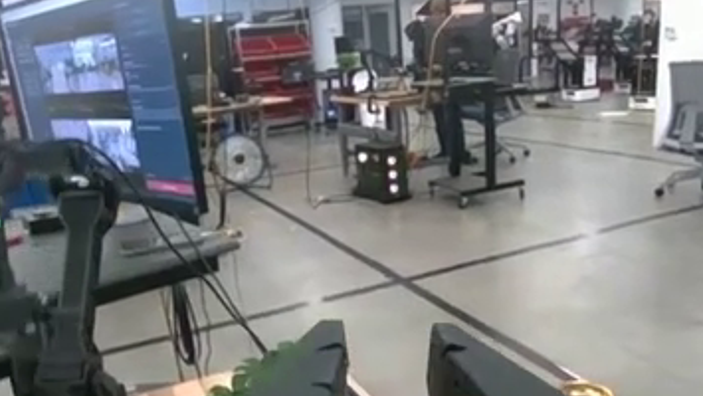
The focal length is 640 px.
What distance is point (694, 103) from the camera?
4.595 meters

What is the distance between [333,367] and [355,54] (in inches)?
230.84

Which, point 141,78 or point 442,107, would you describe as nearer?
point 141,78

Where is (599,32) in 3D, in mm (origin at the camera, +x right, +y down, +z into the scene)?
(2217, -1476, 5914)

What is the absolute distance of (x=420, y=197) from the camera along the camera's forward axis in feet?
16.991

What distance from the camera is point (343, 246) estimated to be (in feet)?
13.720

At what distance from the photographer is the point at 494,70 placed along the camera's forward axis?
490.0cm

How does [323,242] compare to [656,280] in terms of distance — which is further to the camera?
[323,242]

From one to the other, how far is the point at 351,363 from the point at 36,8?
1877 mm

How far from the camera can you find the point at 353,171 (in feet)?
18.599

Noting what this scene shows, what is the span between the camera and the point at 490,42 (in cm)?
486.0

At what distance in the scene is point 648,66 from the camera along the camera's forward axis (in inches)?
232.34

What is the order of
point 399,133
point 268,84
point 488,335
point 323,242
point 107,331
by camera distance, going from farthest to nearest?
point 268,84 → point 399,133 → point 323,242 → point 107,331 → point 488,335

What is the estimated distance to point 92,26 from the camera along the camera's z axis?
1173mm

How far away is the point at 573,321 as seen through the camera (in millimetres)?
2926

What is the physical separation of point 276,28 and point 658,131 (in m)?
3.269

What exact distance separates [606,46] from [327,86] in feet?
8.367

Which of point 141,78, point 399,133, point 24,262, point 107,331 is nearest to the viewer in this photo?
point 141,78

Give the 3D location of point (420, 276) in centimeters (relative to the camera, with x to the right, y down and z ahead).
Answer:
(38.5, 44.1, 358.2)

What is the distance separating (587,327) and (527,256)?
94.0 centimetres

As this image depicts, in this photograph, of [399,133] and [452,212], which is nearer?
[452,212]

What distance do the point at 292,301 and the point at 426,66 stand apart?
8.206ft

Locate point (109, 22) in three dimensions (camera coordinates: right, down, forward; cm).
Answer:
(-42.6, -30.7, 112.7)
